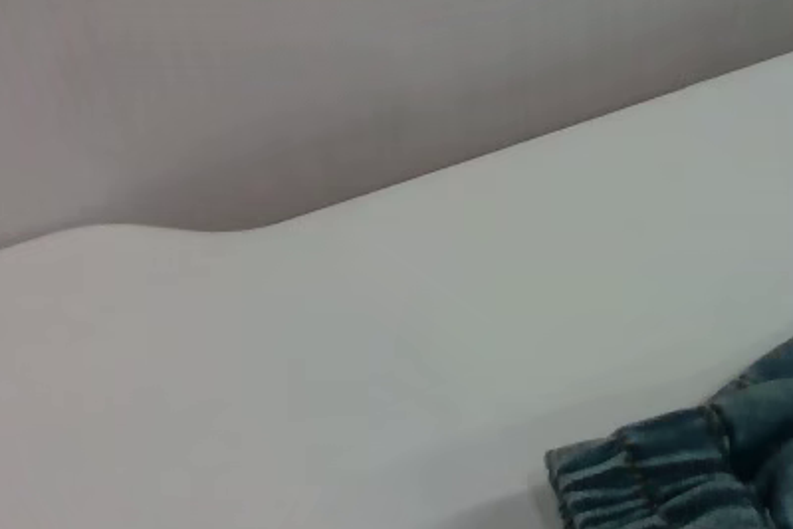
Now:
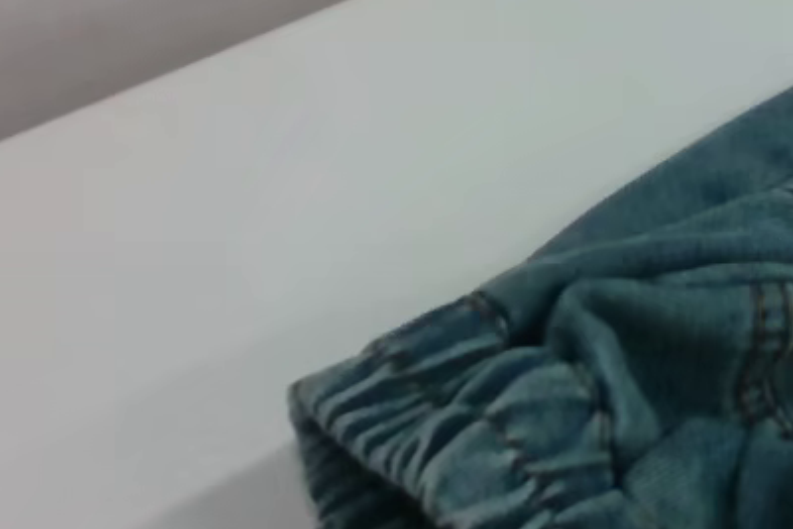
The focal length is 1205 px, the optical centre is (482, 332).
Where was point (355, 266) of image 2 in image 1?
[596, 350]
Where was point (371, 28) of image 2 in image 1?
[617, 137]
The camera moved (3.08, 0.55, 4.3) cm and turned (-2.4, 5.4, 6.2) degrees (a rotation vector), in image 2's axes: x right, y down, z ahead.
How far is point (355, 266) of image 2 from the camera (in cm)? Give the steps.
Same point in image 1: (596, 350)
Lens distortion: small
Corrected for the turn = (596, 350) rotated by (2.4, -5.4, -6.2) degrees = (481, 293)
Disparity in x = 481 − 355 = 126 px
Pixels from centre = 481 − 482 = -1 px
Depth = (focal length × move right − pixels from centre × move ahead) ÷ disparity = (1205 × 3.08 − (-1) × 4.3) ÷ 126 = (3711.4 − (-4.3)) ÷ 126 = 3715.7 ÷ 126 = 29.5 cm
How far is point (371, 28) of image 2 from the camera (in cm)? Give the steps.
Same point in image 1: (617, 137)
Lens distortion: small
Corrected for the turn = (617, 137) rotated by (2.4, -5.4, -6.2) degrees = (479, 79)
Disparity in x = 479 − 371 = 108 px
Pixels from centre = 479 − 482 = -3 px
Depth = (focal length × move right − pixels from centre × move ahead) ÷ disparity = (1205 × 3.08 − (-3) × 4.3) ÷ 108 = (3711.4 − (-12.9)) ÷ 108 = 3724.3 ÷ 108 = 34.5 cm
